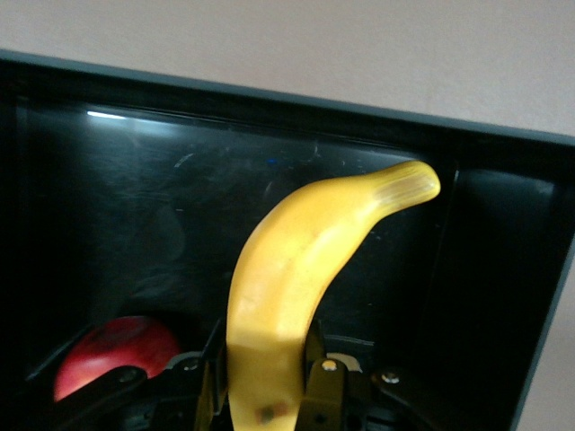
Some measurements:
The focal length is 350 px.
- Quick check: how far is the spot at pixel <440, 257> from the spot at pixel <136, 294>? Give it in centimeters.
- 22.5 centimetres
- Distance from camera to the spot at pixel <409, 414>: does it exceed 4.2 centimetres? Return a boolean.
- true
- For this image, determine the depth of the spot at pixel <440, 257>. Give it in centimeters.
- 25.0 centimetres
- Can you tell how far the spot at pixel <255, 113> is from the camera? Give it in centimeters.
- 18.7 centimetres
- What's the distance from my viewpoint to the spot at pixel <548, 386>? Give it in centimeters.
- 28.2 centimetres
